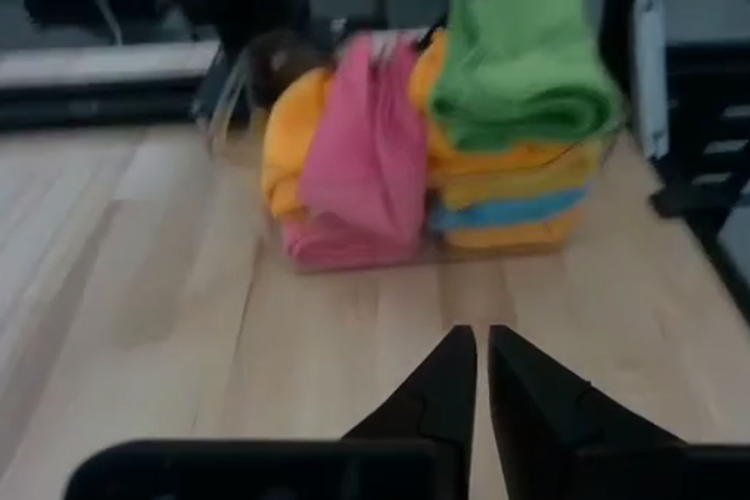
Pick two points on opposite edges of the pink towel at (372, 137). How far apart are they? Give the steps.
Real span ≈ 16.3 cm
Endpoints: (347, 259), (392, 48)
Apparent span = √((392 − 347)² + (259 − 48)²) = 216 px
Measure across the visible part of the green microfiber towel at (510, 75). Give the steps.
Real span ≈ 10.2 cm
Endpoints: (441, 75), (607, 75)
Apparent span = 607 − 441 = 166 px
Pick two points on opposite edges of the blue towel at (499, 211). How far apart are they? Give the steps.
Real span ≈ 10.0 cm
Endpoints: (430, 218), (573, 204)
Apparent span = √((573 − 430)² + (218 − 204)²) = 144 px
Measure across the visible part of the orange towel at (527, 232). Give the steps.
Real span ≈ 8.9 cm
Endpoints: (457, 246), (576, 223)
Apparent span = √((576 − 457)² + (246 − 223)²) = 121 px
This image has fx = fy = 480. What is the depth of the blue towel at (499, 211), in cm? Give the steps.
Depth = focal length × real span ÷ apparent span = 480 × 10.0 ÷ 144 = 33.3 cm
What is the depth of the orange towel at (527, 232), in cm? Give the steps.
Depth = focal length × real span ÷ apparent span = 480 × 8.9 ÷ 121 = 35.3 cm
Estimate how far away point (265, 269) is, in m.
0.352
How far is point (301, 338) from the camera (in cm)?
31.2
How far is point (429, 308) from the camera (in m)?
0.327
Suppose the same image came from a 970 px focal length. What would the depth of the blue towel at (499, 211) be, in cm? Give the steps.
Depth = focal length × real span ÷ apparent span = 970 × 10.0 ÷ 144 = 67.4 cm
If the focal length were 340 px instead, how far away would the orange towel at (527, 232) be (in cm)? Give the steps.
Depth = focal length × real span ÷ apparent span = 340 × 8.9 ÷ 121 = 25.0 cm
